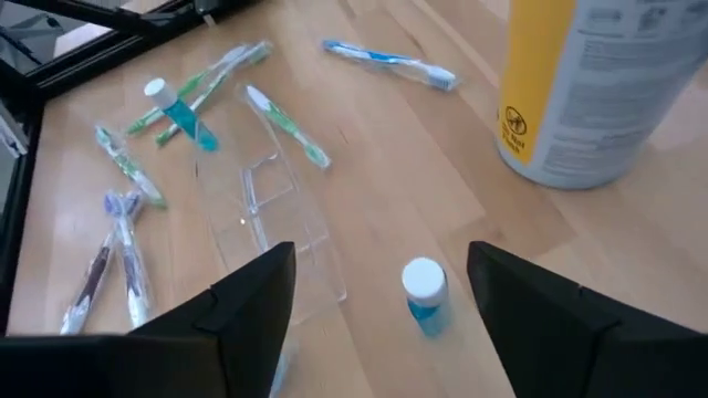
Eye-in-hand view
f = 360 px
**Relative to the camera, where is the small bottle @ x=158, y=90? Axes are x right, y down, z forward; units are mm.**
(-185, -102, 341)

